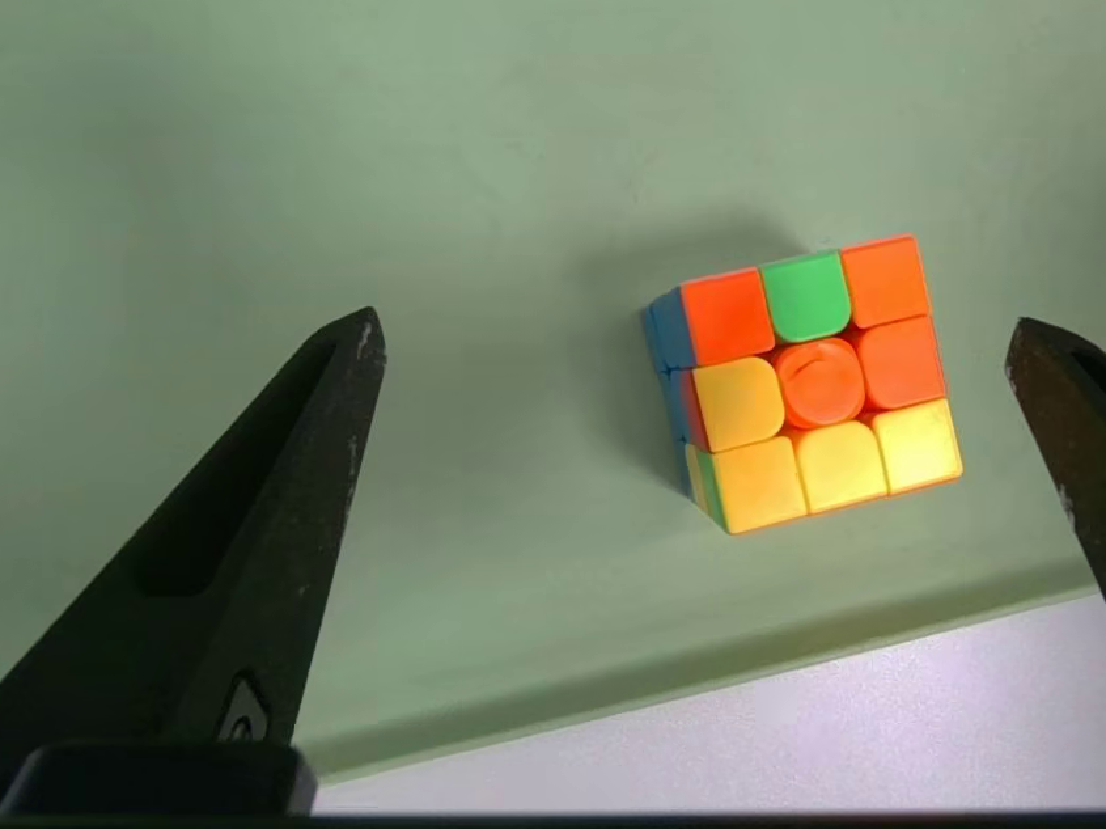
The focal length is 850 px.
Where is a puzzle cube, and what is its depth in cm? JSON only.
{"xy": [818, 384], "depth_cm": 18.2}
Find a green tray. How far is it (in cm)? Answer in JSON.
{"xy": [474, 123], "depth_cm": 23.2}
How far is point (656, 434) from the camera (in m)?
0.235
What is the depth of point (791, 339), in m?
0.182
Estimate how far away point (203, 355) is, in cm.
22.3
